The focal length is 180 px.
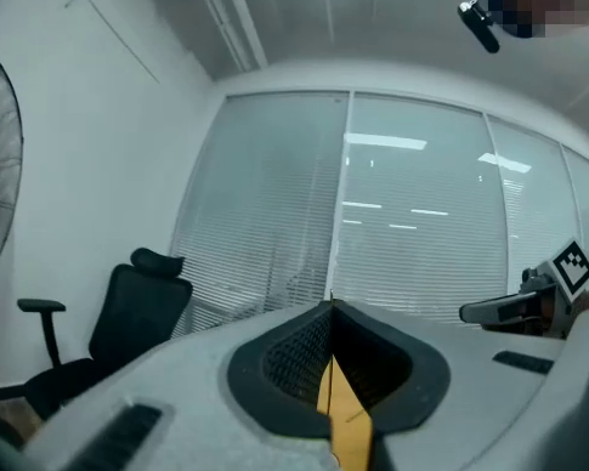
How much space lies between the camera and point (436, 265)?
78.8 centimetres

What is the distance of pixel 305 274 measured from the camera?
982mm

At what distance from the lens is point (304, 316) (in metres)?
0.101

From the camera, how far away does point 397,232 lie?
0.868 meters

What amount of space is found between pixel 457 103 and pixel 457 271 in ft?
4.021

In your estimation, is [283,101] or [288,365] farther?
[283,101]

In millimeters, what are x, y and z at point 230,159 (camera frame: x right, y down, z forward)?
(-466, -522, 1212)

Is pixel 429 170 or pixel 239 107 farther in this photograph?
pixel 239 107

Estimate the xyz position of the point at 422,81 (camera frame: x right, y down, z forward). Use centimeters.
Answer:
(97.3, -120.2, 92.0)

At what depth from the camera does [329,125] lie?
42.25 inches

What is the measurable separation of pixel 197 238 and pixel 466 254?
5.329ft

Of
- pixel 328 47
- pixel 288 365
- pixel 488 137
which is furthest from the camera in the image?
pixel 328 47

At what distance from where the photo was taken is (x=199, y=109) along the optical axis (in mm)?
1309

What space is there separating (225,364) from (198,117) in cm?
181.2

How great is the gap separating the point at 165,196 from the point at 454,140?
200.6 centimetres

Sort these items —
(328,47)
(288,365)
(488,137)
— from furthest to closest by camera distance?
(328,47)
(488,137)
(288,365)

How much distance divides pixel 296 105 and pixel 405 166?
0.903 m

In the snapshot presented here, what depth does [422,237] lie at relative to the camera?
0.829 m

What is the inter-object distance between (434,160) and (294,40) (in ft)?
6.107

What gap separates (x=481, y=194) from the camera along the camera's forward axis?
0.744 m

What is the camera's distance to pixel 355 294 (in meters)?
0.886

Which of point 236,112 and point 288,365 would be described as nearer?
point 288,365

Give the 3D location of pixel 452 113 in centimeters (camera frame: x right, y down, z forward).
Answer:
(111.9, -86.4, 84.2)
